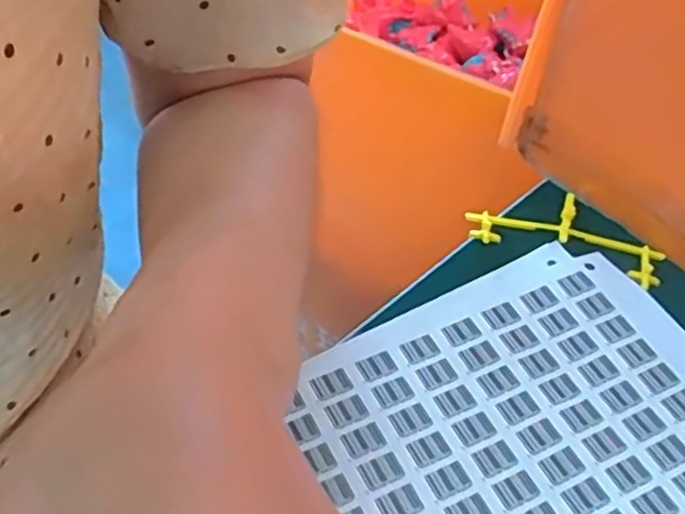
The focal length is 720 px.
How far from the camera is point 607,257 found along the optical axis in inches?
13.02

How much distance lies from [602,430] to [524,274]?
78 mm

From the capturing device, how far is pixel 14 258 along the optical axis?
0.666 ft

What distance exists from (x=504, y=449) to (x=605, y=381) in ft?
0.177

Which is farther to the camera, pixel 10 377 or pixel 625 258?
pixel 625 258

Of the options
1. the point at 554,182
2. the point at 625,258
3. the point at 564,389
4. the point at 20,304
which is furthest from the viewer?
the point at 554,182

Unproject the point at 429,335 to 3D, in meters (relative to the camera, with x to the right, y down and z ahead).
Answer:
(0.036, 0.032, 0.296)

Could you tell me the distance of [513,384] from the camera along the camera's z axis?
0.924 ft

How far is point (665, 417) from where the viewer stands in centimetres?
27.6

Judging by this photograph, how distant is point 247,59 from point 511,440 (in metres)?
0.167

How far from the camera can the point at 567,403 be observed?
277mm

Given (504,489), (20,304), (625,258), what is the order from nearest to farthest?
(20,304) < (504,489) < (625,258)

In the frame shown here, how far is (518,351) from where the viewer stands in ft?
0.957

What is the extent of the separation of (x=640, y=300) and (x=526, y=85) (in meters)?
0.117

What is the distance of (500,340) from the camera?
0.971 ft

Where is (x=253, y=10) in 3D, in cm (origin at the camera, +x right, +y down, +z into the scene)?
(-2.9, -8.0, 23.4)

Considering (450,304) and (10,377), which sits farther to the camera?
(450,304)

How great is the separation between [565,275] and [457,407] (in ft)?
0.290

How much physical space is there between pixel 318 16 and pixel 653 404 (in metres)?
0.192

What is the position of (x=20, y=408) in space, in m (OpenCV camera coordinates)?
(-0.112, 0.053, 0.251)

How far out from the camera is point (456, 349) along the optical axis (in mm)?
292

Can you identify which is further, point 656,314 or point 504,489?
point 656,314

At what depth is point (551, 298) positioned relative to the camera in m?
0.311
